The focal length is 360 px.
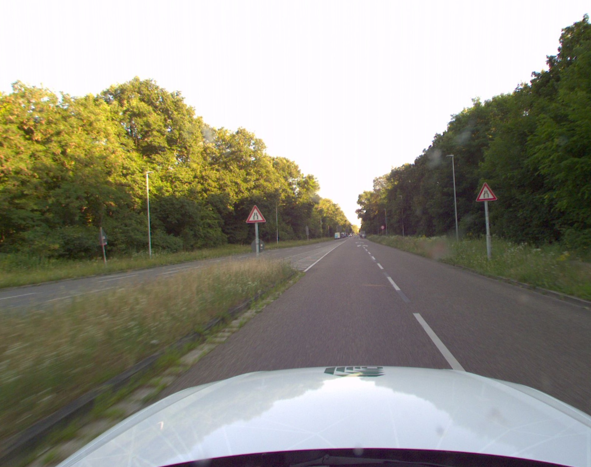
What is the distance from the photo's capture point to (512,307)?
22.0ft

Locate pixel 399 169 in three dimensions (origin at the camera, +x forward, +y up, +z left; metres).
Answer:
(72.63, 13.18, -22.15)

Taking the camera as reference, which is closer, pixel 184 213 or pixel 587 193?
pixel 587 193

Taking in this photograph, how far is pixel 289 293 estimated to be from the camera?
970cm

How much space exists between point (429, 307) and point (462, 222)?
28059 mm

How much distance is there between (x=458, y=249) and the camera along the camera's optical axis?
18373 mm

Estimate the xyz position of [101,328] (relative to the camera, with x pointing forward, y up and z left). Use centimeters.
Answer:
(469, -111, 225)

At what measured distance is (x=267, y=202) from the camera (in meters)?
57.4

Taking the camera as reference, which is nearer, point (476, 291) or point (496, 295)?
point (496, 295)

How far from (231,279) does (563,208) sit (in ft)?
46.3

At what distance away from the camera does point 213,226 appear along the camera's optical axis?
49006 mm

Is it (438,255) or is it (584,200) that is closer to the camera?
(584,200)

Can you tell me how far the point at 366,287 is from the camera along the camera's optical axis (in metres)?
10.1

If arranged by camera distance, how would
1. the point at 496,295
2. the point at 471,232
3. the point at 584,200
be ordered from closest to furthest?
the point at 496,295 < the point at 584,200 < the point at 471,232

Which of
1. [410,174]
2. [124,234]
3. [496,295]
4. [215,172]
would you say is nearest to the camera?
[496,295]

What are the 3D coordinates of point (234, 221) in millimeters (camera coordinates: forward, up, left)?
(60284, 1850, 9359)

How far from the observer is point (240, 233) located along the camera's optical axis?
60853mm

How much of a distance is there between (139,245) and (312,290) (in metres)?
34.7

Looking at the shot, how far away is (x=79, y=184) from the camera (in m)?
30.0

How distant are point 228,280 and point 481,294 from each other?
20.2 ft

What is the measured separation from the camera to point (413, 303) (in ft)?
24.8

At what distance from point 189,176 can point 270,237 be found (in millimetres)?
26242

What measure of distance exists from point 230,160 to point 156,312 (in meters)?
54.0
